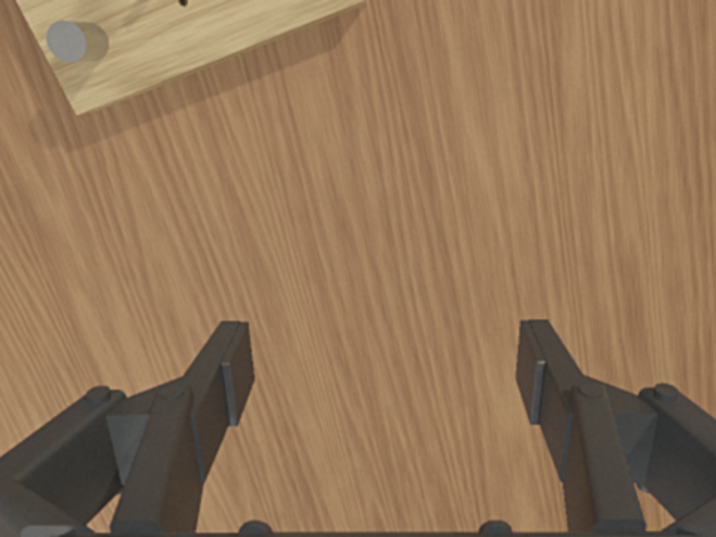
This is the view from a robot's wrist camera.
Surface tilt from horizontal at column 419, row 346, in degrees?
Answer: 0 deg.
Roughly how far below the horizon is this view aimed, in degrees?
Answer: 70 deg.
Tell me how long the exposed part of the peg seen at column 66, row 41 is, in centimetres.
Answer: 2.5 cm.
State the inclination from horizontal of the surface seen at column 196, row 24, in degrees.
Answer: 0 deg.
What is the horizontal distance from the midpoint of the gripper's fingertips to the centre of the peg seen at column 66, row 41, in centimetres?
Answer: 16.9 cm.
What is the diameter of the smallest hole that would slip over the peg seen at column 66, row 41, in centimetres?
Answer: 1.8 cm.
